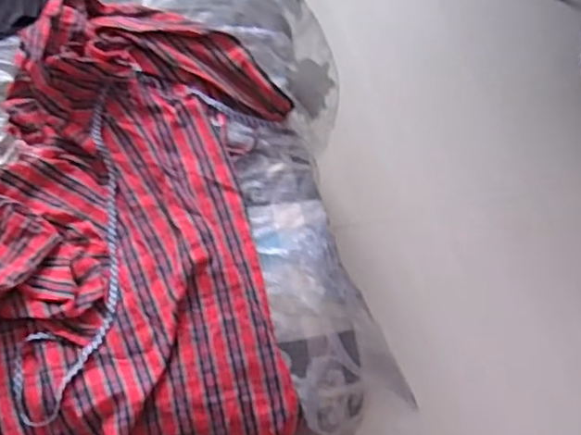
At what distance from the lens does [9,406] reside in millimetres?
658

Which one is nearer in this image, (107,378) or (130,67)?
(107,378)

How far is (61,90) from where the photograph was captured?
0.806 metres

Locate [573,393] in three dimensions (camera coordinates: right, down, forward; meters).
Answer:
(0.530, 0.339, 1.348)

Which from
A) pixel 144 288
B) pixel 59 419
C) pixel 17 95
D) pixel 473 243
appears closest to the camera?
pixel 59 419

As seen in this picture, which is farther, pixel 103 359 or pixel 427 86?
pixel 427 86

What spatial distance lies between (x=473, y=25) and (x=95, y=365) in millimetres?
1257

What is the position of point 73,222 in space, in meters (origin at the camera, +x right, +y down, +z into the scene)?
(-0.270, 0.006, 0.768)

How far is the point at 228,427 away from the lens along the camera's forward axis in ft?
2.297

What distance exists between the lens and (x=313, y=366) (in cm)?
75.8

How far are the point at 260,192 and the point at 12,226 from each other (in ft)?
1.015

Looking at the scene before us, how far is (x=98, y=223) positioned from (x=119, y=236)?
3.2 cm

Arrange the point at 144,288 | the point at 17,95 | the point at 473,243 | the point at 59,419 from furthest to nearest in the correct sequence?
the point at 473,243, the point at 17,95, the point at 144,288, the point at 59,419

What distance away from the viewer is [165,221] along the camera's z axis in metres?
0.777

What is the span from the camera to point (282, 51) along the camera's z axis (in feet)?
3.165

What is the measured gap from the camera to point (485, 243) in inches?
57.11

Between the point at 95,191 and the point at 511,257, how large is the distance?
0.948m

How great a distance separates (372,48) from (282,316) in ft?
3.374

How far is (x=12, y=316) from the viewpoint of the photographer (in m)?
0.701

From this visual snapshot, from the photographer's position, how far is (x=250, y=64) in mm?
860

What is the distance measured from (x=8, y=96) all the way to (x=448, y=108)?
101.2 cm

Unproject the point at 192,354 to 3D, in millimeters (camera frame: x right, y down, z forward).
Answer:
(-111, 152, 711)

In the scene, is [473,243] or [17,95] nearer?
[17,95]
